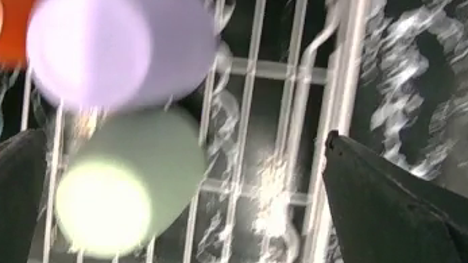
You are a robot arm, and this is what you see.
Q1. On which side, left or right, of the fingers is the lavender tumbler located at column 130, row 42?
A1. left

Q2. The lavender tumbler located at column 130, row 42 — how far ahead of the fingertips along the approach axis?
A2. 8.2 centimeters

